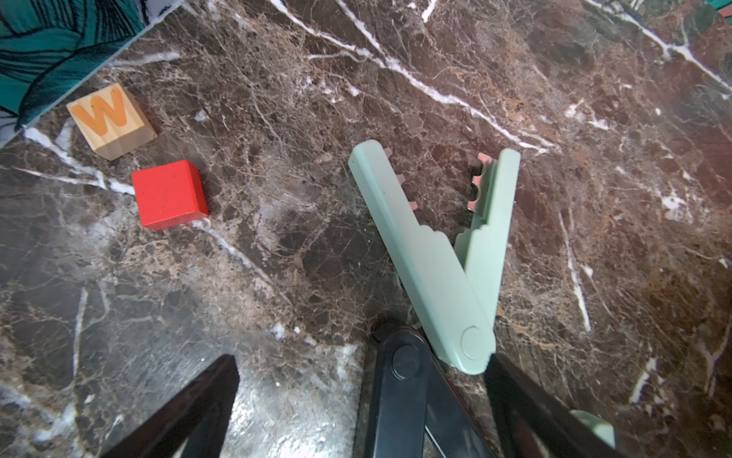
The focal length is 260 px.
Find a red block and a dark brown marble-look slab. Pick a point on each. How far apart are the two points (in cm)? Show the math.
Red block: at (169, 191), depth ≈ 14.3 cm
Dark brown marble-look slab: at (593, 84), depth ≈ 23.3 cm
Offset across the image ≈ 33.5 cm
Depth offset = 23.3 - 14.3 = 9.0 cm
Total distance = √(offset across the image² + depth offset²) = √(33.5² + 9.0²) = 34.7 cm
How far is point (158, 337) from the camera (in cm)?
14.3
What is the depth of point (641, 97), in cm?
24.0
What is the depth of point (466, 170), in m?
0.196
